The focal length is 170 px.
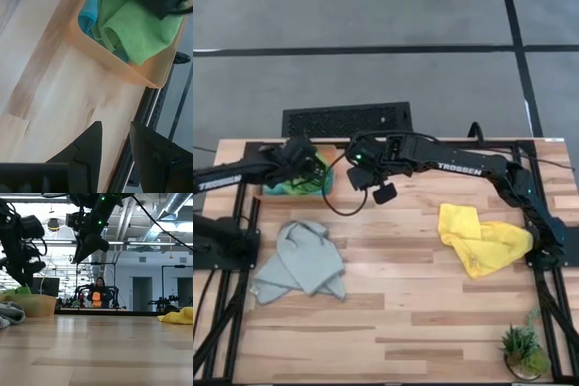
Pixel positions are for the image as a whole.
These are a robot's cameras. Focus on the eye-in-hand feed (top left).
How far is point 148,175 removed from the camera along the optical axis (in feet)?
0.246

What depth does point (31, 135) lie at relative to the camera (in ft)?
0.833

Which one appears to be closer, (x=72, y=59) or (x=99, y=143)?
(x=99, y=143)

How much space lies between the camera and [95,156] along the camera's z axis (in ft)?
0.229

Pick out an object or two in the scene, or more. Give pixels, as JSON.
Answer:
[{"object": "bin", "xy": [142, 72]}]

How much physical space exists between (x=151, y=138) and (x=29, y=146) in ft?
0.723

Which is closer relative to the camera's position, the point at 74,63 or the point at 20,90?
the point at 20,90

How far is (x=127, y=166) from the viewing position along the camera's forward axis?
1.104ft

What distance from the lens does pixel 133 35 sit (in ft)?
0.880

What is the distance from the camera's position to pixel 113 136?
0.331 m

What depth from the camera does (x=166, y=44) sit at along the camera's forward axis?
0.292 meters

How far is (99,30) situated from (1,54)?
14.1 centimetres

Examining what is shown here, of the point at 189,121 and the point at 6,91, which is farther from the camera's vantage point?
the point at 189,121

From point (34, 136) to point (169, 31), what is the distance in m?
0.270

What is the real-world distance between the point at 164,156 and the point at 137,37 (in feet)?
0.791

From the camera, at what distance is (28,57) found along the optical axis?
0.802 feet

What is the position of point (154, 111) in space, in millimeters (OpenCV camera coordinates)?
(123, 32, 364)

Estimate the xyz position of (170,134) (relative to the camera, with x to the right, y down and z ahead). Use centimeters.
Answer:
(77.1, 39.8, 177.7)
